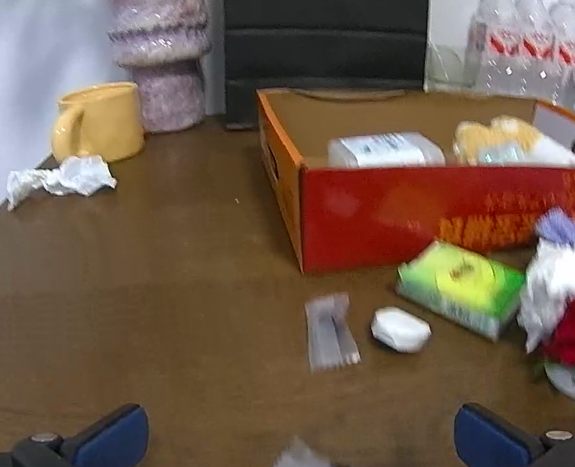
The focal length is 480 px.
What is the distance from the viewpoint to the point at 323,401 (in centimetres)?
21.0

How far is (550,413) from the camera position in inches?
7.61

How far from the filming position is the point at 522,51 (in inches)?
25.28

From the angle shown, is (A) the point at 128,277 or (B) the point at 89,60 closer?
(A) the point at 128,277

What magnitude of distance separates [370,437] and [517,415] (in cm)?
7.2

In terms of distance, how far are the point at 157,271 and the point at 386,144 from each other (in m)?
0.213

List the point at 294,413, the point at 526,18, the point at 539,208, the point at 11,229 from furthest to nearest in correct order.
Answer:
the point at 526,18, the point at 11,229, the point at 539,208, the point at 294,413

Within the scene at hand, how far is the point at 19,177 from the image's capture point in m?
0.421

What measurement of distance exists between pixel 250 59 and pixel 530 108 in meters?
0.343

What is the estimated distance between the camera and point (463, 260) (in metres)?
0.275

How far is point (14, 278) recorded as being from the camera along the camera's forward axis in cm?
30.9

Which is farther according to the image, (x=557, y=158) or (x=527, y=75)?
(x=527, y=75)

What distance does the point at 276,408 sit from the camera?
0.676ft

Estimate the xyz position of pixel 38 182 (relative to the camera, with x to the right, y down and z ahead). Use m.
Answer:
(-0.247, -0.056, 0.434)

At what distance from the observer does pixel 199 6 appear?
559 millimetres

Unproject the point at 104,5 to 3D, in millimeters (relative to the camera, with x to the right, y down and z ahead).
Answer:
(-270, -345, 625)

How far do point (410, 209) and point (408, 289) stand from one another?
51 mm

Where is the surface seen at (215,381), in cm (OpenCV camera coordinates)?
(-3.5, 7.1, 22.3)

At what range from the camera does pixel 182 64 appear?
1.916ft

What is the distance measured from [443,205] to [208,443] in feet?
0.642

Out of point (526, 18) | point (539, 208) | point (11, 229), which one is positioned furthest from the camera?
point (526, 18)

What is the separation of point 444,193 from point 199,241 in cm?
17.4
